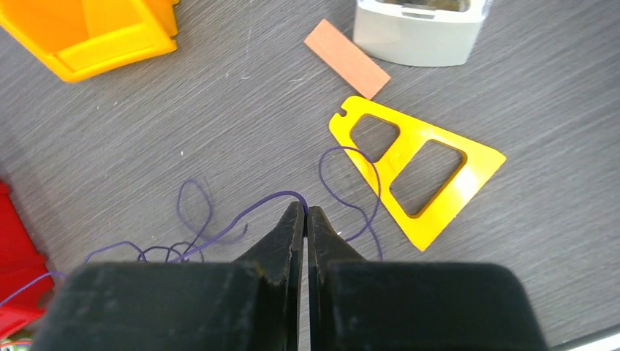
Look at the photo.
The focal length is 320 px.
Does the width of the wooden block exceed 5 centimetres?
Answer:
No
Whats the length of the wooden block
Write numbers in words.
Answer:
Seven centimetres
I'd like to know which is nearer the camera: the red bin or the wooden block.
Answer:
The wooden block
